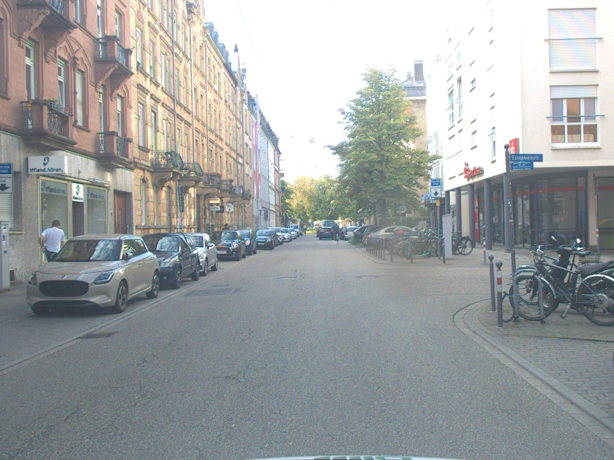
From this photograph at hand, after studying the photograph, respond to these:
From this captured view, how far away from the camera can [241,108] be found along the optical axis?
2724 inches

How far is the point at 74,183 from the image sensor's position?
21.8 meters

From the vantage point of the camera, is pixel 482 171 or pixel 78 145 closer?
pixel 78 145

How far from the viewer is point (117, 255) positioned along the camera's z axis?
14.8 metres

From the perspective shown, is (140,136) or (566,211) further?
(140,136)

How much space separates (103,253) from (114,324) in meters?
3.90

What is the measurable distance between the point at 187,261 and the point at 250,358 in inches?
423

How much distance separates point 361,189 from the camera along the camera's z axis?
48515 mm

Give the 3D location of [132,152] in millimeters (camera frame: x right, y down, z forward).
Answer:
(-7312, -3101, 26260)

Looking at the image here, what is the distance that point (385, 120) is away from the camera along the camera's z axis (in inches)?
1789

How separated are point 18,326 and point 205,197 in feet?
118

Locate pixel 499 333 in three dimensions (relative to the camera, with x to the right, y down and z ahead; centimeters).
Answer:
(271, 139, 866)

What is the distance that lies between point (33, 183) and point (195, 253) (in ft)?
16.3

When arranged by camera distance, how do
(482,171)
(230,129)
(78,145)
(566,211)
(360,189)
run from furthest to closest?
1. (230,129)
2. (360,189)
3. (482,171)
4. (566,211)
5. (78,145)

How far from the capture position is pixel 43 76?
19.9 m

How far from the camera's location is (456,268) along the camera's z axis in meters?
21.0

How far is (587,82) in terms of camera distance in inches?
904

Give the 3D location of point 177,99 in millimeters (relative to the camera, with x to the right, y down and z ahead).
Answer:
(-8052, -7750, 38742)

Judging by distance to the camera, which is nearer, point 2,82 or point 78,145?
point 2,82

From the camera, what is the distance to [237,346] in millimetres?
8268

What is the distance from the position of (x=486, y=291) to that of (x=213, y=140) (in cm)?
3931

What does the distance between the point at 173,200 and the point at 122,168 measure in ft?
35.7

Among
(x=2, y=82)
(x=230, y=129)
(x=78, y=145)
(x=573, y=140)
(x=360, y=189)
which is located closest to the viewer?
(x=2, y=82)
